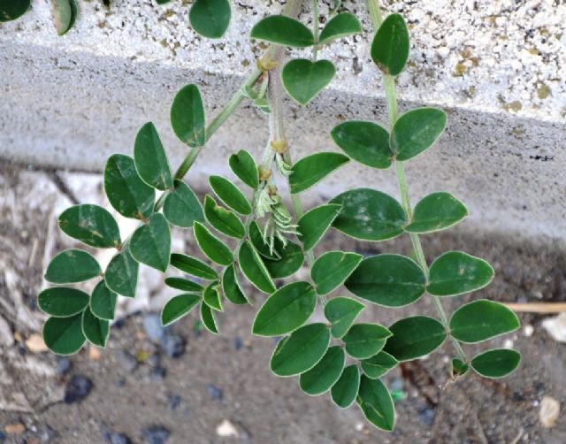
the green leaflet at (387, 280) longest visible dimension	24 millimetres.
the green leaflet at (387, 280) width, estimated	15 millimetres.
the green leaflet at (387, 280) range from camera	349 millimetres.
